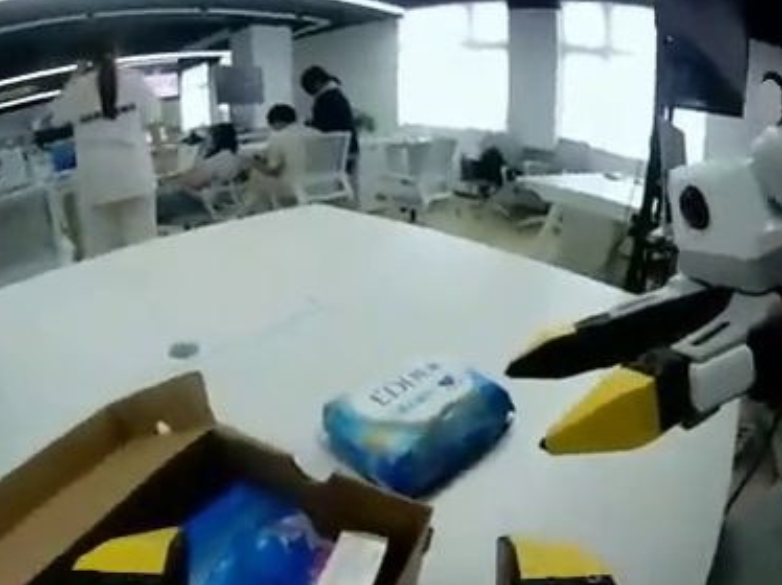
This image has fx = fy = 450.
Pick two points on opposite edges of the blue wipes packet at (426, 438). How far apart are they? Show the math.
Real span: about 9.5 cm
Edge pixels: (399, 375), (445, 480)
Apparent span = sqrt((445 - 399)^2 + (480 - 375)^2) = 115 px
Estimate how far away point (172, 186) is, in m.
2.858
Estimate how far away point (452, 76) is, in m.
4.667
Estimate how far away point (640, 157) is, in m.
3.492
